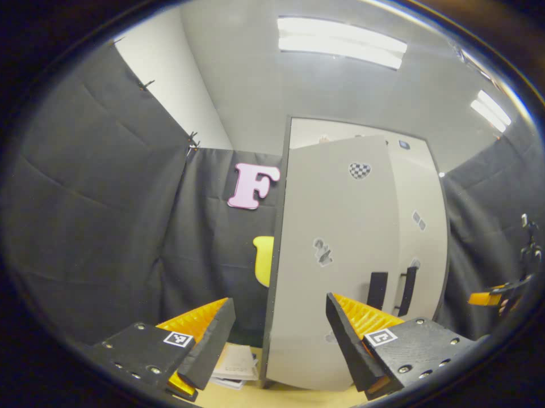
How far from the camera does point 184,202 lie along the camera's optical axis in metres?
1.034

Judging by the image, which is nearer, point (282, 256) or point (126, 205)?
point (282, 256)

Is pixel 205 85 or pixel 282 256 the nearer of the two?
pixel 282 256

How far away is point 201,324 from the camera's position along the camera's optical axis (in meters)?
0.083

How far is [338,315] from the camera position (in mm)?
95

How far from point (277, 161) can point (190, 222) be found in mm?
754

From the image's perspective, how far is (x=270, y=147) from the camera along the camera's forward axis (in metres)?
2.937

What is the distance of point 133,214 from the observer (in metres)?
0.697

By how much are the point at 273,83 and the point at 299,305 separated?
2.243 metres

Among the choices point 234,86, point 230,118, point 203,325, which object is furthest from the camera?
point 230,118

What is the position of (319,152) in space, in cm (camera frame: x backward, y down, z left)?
(-47.9, -16.6, -13.3)

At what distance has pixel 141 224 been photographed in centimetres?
74.1

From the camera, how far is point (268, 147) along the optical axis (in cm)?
294.4

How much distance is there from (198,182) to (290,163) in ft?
2.645

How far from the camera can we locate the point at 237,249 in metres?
0.969

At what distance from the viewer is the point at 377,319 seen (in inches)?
3.00

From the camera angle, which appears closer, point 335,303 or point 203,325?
point 203,325

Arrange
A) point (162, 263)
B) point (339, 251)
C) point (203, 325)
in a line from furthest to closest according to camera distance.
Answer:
point (162, 263) → point (339, 251) → point (203, 325)

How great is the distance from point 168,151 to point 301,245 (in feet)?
3.399

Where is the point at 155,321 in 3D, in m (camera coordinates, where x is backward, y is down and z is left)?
(-0.634, 0.727, 0.652)

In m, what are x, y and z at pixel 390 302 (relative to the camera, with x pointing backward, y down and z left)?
(-0.265, 0.234, -0.246)

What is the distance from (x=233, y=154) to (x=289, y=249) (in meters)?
1.032

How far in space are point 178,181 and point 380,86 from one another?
225.4 centimetres
